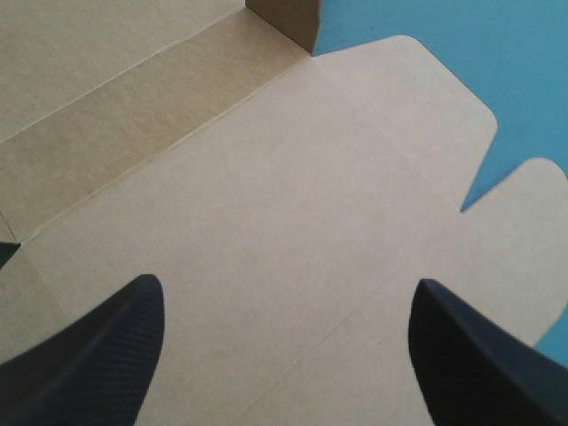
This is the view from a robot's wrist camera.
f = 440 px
**Using depth, how far is the surface at (536, 313) from the surface at (187, 321) (inches)? Format: JSON**
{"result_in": 10.2}

**How far is the lid seen at (293, 169) from where the picture was taken (inches)? Format: JSON**
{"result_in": 14.5}

